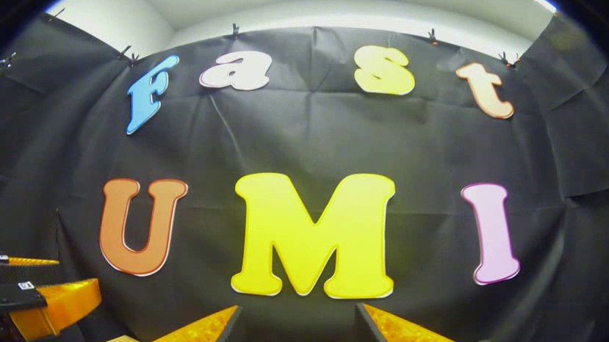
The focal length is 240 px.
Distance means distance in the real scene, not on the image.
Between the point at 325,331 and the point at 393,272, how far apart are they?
0.693 ft

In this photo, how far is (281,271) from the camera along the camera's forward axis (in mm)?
447

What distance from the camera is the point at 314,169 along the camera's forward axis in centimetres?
54.7

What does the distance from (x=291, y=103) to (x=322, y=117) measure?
0.10 m

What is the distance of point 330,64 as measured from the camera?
712 mm

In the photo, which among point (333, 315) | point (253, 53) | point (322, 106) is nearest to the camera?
point (333, 315)

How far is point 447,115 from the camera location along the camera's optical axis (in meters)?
0.61

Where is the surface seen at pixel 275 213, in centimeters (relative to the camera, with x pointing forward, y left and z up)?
(49.9, 6.4, -10.3)

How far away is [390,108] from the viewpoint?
63.2cm

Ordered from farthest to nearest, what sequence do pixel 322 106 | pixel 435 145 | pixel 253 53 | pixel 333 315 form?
1. pixel 253 53
2. pixel 322 106
3. pixel 435 145
4. pixel 333 315

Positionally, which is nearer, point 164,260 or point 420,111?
point 164,260

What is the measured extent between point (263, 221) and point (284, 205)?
0.06 meters

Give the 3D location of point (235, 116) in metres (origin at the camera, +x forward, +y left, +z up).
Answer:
(0.624, 0.190, 0.178)

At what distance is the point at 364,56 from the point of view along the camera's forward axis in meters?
0.73

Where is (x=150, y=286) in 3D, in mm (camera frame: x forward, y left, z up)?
(441, 403, -321)

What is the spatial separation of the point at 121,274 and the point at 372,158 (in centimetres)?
76.5

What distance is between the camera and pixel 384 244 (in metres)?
0.46

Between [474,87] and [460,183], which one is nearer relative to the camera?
[460,183]

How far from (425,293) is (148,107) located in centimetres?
105.3

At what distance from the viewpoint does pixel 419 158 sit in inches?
21.66

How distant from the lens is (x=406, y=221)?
474 mm

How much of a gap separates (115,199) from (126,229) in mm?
120

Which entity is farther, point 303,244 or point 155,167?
point 155,167
